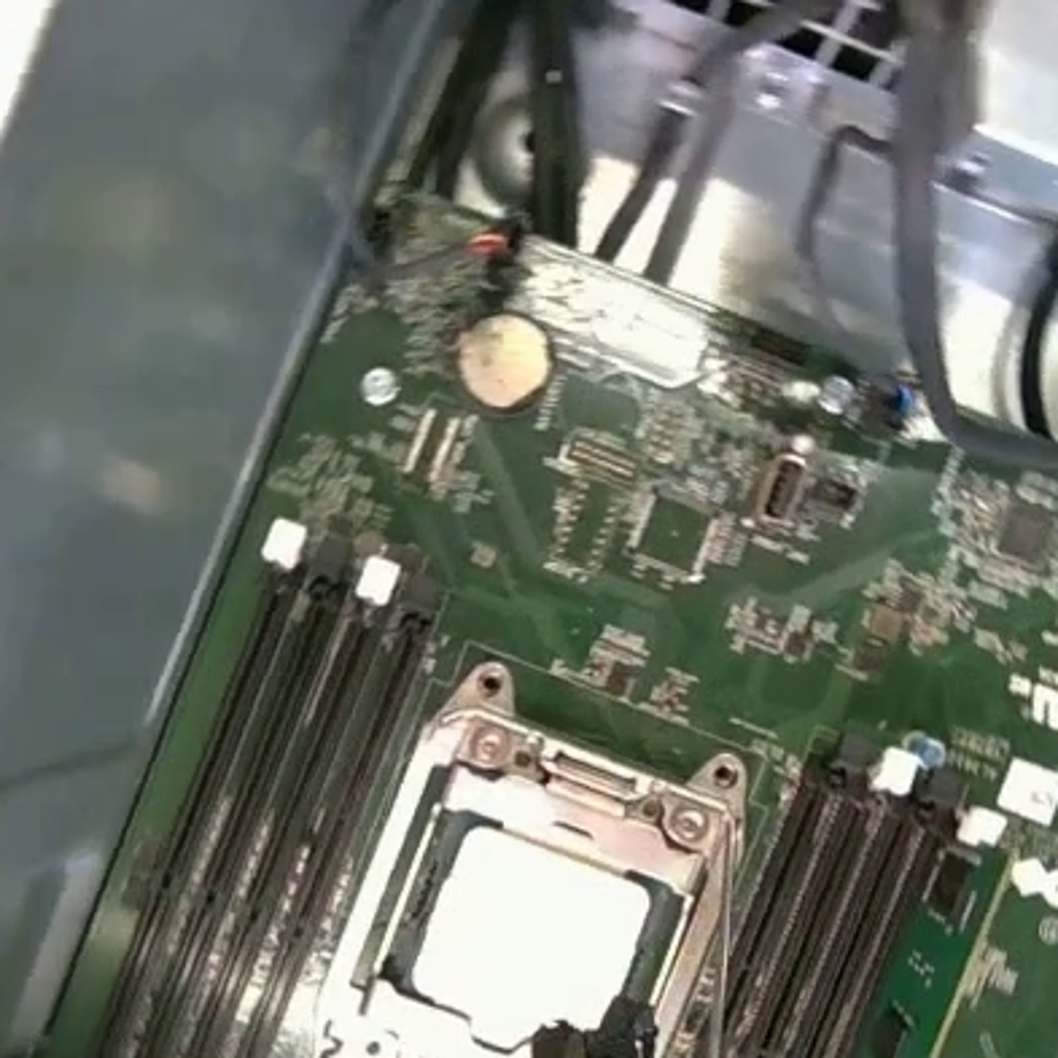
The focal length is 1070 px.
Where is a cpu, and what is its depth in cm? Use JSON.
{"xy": [520, 930], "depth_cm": 23.0}
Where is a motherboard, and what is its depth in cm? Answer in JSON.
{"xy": [741, 607], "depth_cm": 23.9}
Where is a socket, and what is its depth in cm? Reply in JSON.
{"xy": [553, 773], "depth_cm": 23.2}
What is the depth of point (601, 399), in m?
0.238
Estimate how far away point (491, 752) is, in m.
0.232
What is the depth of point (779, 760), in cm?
24.0
